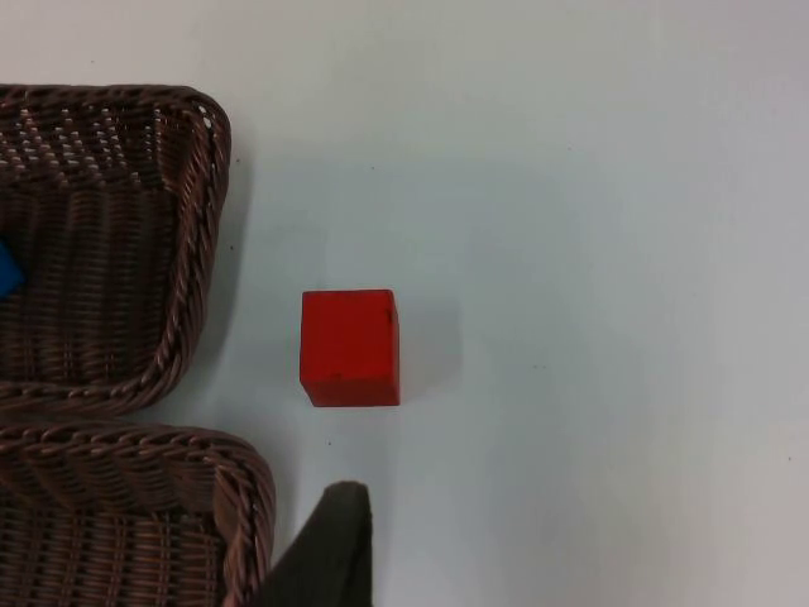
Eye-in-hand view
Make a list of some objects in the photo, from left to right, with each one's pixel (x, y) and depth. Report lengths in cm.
brown wicker basket: [92, 512], 40.0 cm
brown wicker basket: [111, 199], 47.8 cm
red cube: [349, 352], 38.9 cm

